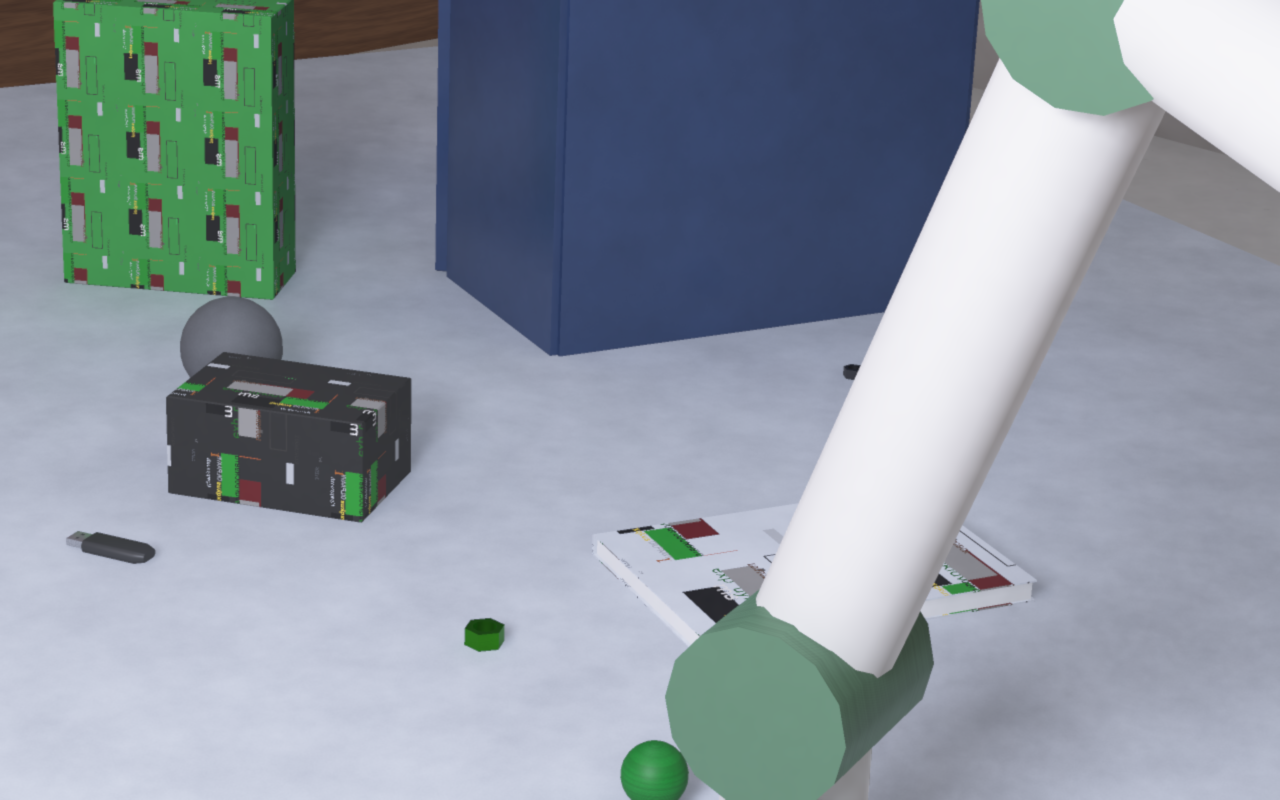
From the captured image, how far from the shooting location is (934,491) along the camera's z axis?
3.534ft

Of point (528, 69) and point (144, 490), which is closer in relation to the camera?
point (144, 490)

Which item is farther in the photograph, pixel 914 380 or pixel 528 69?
pixel 528 69

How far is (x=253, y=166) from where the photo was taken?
1935 millimetres

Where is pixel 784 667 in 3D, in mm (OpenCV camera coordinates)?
(59, 109, 1111)

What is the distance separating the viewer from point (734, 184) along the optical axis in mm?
1900

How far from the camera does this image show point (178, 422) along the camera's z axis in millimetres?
1616

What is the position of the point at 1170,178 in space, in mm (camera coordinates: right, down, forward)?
(990, -413, 5081)

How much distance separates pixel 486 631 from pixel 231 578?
16.0cm

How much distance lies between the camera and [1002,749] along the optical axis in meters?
1.375

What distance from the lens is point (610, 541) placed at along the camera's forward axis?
1564mm

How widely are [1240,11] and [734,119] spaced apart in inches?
38.55

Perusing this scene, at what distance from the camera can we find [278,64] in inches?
75.81

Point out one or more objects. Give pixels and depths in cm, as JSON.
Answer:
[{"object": "plug", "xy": [112, 547], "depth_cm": 154.2}, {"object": "nut", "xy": [484, 634], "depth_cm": 145.1}]

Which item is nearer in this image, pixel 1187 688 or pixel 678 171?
pixel 1187 688

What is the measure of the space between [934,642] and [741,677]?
15.10 inches

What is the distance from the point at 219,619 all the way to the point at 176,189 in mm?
552

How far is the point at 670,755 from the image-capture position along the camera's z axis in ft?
4.242
